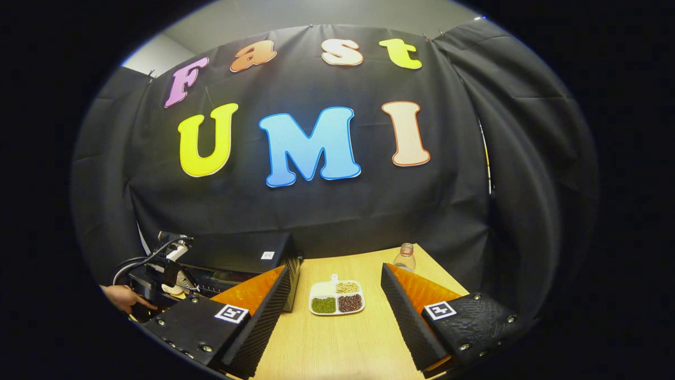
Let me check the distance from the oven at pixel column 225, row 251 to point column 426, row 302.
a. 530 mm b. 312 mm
a
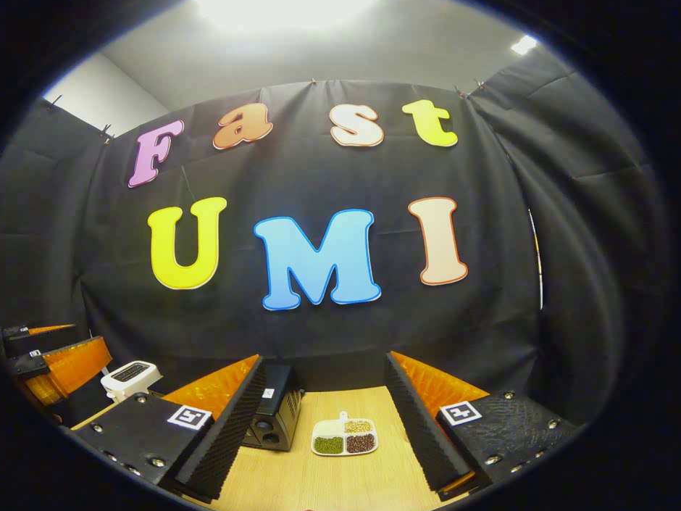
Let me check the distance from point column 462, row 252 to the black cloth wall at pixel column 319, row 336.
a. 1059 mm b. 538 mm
b
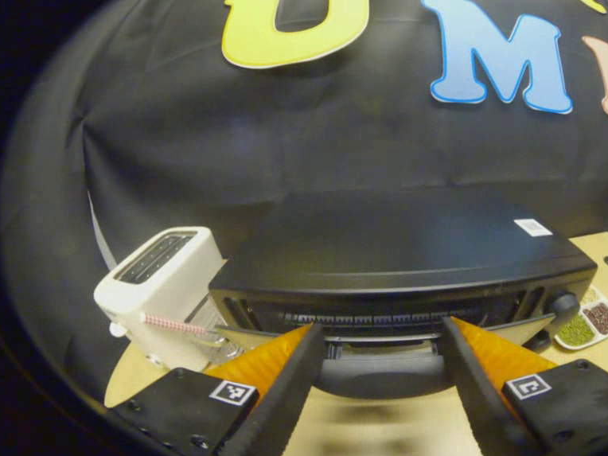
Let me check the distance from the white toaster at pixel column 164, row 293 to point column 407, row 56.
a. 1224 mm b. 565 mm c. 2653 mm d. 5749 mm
b
